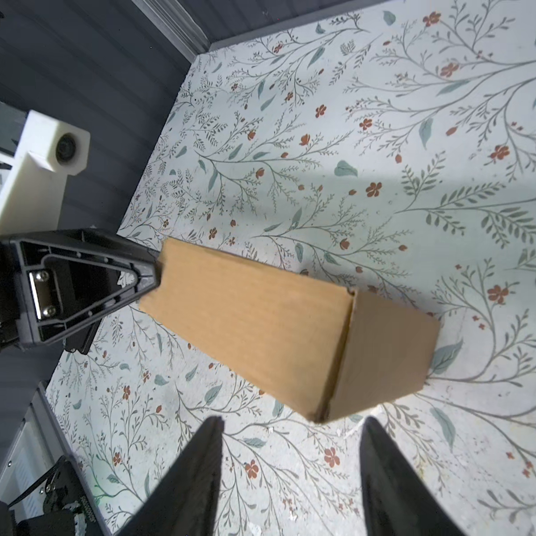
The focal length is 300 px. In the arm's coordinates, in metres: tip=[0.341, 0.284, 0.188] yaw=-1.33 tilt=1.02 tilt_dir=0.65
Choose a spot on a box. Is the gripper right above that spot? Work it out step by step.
Box: at (325, 345)
Where the gripper would land: (325, 427)
Offset right in the image ~ 0.004 m
Offset up in the image ~ 0.028 m
Image right, in the arm's axes = (cos(yaw), sin(yaw)) = (cos(-1.33), sin(-1.33)) = (0.238, -0.971)
Image up, in the arm's axes = (-sin(yaw), cos(yaw)) = (0.971, 0.238)
Move = offset right * image right + offset up * image up = 0.004 * (0.238, -0.971) + 0.028 * (0.971, 0.238) = (0.028, 0.003) m
New position = tip + move = (0.341, 0.284) + (0.028, 0.003) = (0.369, 0.287) m
Distance to move = sqrt(0.028**2 + 0.003**2) = 0.028 m
Lined up (within 0.02 m)? 0.028 >= 0.02, so no
